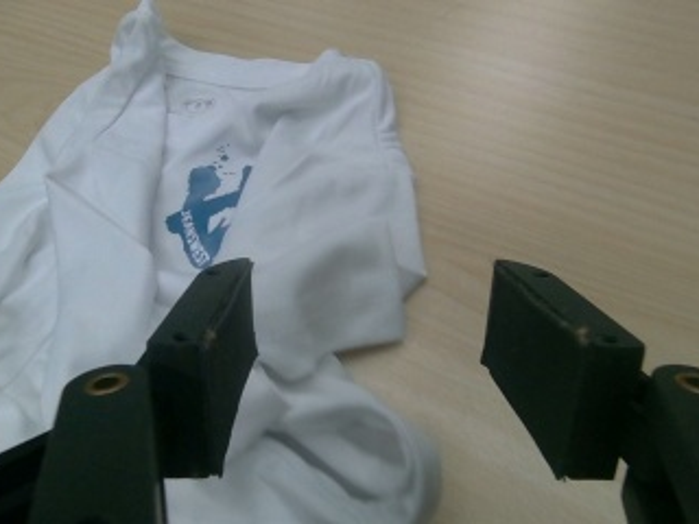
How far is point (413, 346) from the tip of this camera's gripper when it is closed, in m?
0.07

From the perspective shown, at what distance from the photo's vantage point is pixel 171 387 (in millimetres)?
67

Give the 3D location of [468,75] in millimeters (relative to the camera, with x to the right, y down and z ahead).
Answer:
(60, -95, 244)

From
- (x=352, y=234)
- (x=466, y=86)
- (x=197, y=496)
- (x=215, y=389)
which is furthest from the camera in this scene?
(x=466, y=86)

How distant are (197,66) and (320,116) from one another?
7.7 centimetres

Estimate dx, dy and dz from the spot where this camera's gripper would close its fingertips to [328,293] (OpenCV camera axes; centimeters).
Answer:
(-1.1, 0.5, 5.8)

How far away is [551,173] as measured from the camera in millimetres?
211

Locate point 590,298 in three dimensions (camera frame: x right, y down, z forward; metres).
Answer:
(0.089, 0.013, 0.180)

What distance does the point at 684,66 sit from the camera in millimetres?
245

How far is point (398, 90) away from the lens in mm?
239

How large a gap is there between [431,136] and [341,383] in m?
0.12

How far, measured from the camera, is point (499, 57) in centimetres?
25.1

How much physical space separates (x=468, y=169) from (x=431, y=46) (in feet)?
0.29

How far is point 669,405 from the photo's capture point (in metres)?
0.06

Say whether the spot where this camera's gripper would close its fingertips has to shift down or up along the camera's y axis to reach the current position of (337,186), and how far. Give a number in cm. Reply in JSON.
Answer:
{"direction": "up", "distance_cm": 3.9}

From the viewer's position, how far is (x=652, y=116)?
8.95 inches

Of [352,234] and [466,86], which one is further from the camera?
[466,86]

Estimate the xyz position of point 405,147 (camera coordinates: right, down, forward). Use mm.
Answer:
(25, -52, 219)

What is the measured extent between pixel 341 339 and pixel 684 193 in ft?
0.52

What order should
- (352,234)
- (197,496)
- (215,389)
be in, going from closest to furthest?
(215,389)
(197,496)
(352,234)

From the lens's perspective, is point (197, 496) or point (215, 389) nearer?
point (215, 389)

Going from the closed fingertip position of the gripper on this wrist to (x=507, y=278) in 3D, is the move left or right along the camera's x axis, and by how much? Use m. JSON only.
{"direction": "right", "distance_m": 0.026}

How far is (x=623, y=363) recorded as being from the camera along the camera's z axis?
68 millimetres

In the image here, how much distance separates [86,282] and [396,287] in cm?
11.7

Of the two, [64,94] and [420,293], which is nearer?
[420,293]

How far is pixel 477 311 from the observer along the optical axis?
0.18 metres

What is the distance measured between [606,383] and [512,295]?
2.4cm
